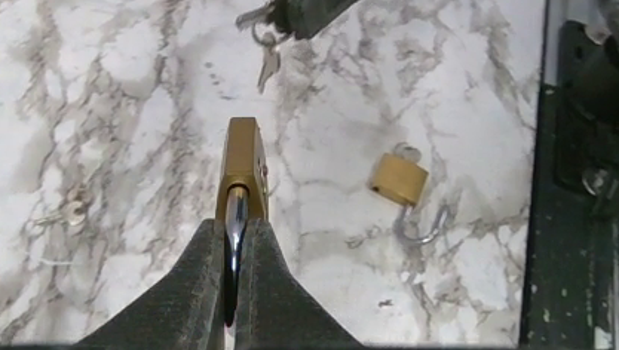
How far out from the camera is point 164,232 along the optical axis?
428 mm

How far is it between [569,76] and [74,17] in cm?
43.3

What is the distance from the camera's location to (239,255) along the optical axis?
0.395 ft

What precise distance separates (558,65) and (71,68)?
42.7 cm

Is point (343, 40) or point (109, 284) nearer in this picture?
point (109, 284)

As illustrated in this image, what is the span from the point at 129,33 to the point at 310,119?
0.164 m

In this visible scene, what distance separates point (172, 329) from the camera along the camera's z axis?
8.3 cm

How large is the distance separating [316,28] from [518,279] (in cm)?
31.4

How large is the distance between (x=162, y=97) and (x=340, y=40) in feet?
0.550

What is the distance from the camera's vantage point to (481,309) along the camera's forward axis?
0.450 m

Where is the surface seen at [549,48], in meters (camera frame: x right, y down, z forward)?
(0.224, -0.120, 0.613)

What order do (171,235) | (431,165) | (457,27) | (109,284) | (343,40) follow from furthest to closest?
(457,27) > (343,40) > (431,165) > (171,235) > (109,284)

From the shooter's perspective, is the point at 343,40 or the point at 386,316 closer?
the point at 386,316

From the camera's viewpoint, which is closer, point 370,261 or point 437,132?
point 370,261

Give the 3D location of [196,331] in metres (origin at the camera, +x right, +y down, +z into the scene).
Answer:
(-0.015, 0.020, 0.084)

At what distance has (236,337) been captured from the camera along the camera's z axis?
0.083m

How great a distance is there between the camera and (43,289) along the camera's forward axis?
38.9cm

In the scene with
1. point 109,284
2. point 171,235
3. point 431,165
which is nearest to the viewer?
point 109,284

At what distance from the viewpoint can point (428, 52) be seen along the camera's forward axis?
575 mm

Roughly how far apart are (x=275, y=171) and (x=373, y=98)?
0.376 ft

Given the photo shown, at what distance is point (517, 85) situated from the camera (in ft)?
1.894

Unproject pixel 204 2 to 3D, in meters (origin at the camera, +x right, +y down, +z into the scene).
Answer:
(-0.092, -0.150, 0.549)

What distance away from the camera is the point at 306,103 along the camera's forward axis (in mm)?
514
